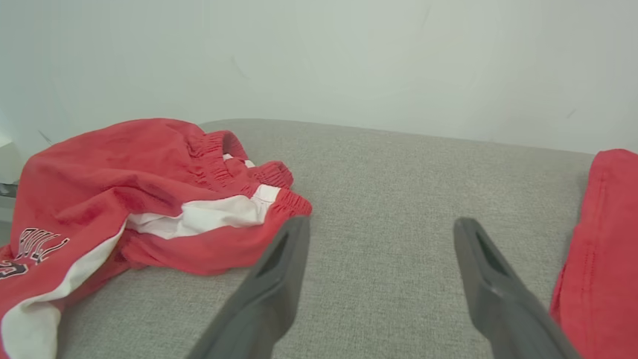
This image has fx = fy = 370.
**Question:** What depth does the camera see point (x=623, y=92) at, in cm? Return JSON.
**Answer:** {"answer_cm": 53.4}

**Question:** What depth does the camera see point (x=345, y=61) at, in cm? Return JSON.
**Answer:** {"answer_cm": 62.6}

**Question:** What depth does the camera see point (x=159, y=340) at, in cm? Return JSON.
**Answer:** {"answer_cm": 21.1}

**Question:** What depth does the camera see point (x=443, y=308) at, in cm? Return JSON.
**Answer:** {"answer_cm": 21.0}

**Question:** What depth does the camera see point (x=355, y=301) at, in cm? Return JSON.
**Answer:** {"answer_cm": 22.1}

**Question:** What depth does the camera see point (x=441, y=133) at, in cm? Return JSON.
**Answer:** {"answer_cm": 63.9}

